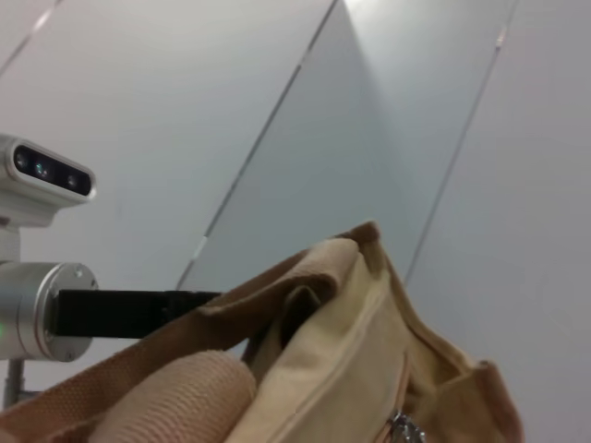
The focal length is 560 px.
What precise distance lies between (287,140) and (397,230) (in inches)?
12.60

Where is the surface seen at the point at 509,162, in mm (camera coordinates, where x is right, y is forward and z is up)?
(262, 712, 76)

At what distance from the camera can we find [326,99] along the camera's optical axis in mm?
986

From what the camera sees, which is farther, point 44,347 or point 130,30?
point 130,30

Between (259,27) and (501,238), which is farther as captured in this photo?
(259,27)

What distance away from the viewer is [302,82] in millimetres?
1051

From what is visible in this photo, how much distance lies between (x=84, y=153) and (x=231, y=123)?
10.63 inches

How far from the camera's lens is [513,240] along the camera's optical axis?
65.4 centimetres

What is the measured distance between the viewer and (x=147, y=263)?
0.920 meters

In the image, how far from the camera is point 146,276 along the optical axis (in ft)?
3.021

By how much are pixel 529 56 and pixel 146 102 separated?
0.572 meters

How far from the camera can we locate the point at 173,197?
0.939 meters

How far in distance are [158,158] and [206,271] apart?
0.663 feet

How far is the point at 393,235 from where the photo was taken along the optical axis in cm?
75.3

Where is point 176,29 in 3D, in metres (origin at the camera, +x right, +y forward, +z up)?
(-0.203, 0.914, 0.315)

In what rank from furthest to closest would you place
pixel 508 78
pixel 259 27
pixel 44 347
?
pixel 259 27, pixel 508 78, pixel 44 347

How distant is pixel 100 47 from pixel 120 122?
0.110 metres

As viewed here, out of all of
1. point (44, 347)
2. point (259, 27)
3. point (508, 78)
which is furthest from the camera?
point (259, 27)

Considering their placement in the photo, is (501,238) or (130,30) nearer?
(501,238)

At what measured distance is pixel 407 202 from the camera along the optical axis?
2.523ft

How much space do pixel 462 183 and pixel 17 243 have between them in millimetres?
574

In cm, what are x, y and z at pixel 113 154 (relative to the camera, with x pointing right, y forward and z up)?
(-28.9, 86.0, 10.5)

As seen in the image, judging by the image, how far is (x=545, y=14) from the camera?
0.804m
